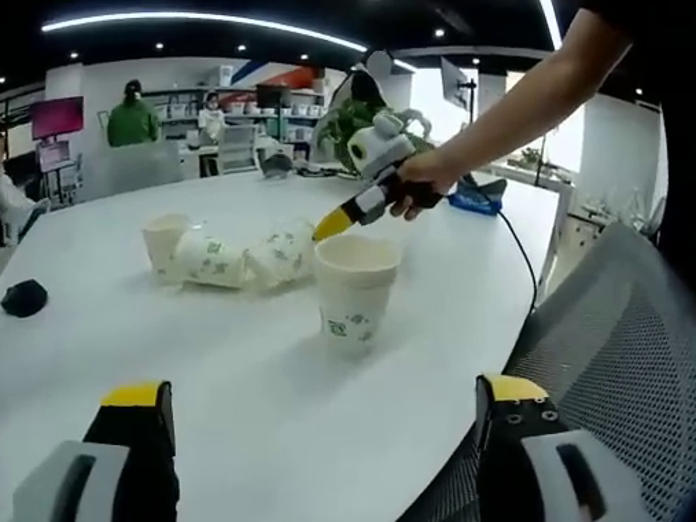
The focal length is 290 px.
1. Which of the point at 327,136 and the point at 229,61 is the camera farther from? Use a full sentence.
Of the point at 327,136 and the point at 229,61, the more distant from the viewpoint is the point at 229,61.
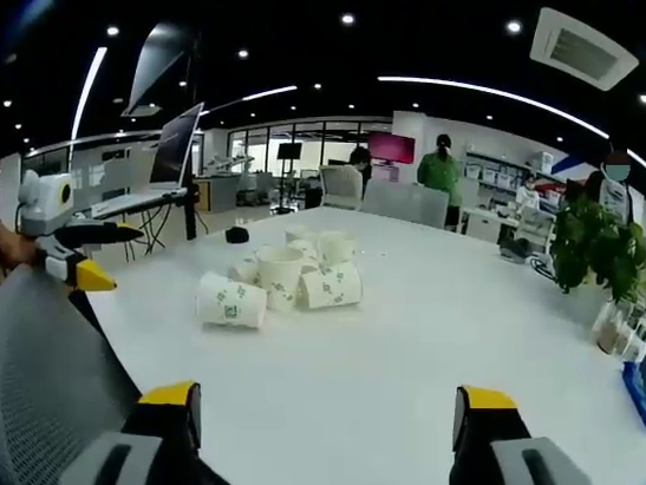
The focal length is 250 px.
2. Which of the point at 252,450 and the point at 514,138 is the camera farther from? Use a full sentence.
Of the point at 252,450 and the point at 514,138, the more distant from the viewpoint is the point at 514,138.
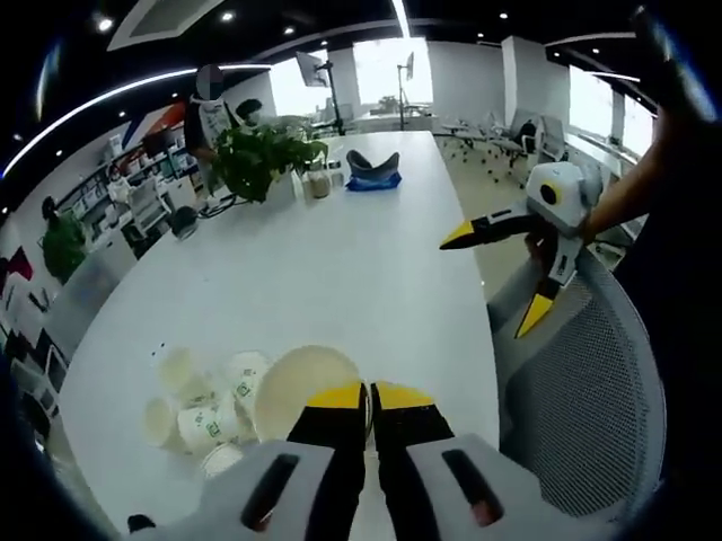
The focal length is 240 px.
3. Which of the point at 358,71 and the point at 406,209 is the camera farther from? Use a full sentence.
Of the point at 358,71 and the point at 406,209, the more distant from the viewpoint is the point at 358,71.
